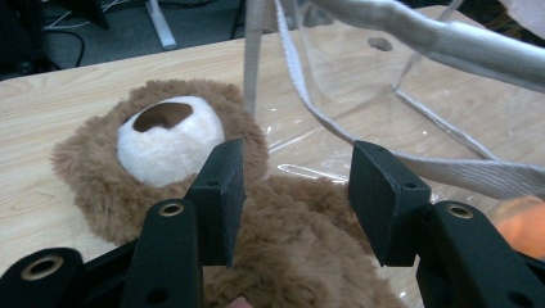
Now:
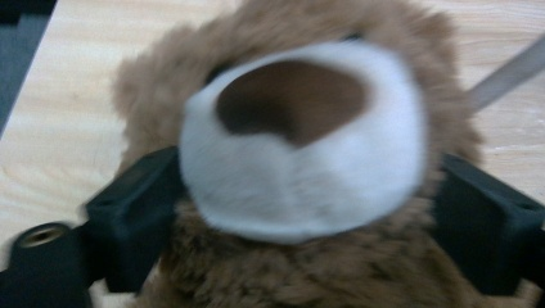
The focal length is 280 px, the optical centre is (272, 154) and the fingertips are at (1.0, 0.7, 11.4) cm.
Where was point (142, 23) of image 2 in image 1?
[64, 123]
